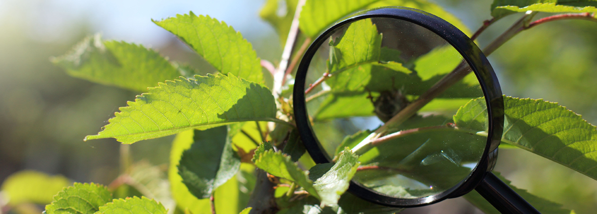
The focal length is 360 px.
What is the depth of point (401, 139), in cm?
14.6
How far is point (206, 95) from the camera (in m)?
0.122
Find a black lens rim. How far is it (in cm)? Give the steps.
Pixel: (466, 55)
Edge pixels: (295, 85), (502, 116)
Span in pixels = sqrt((502 - 295)^2 + (116 - 85)^2) = 209 px
Physical span: about 7.0 cm
Depth = focal length * physical span / span in pixels = 360 * 7.0 / 209 = 12.1 cm
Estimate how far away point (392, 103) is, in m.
0.159
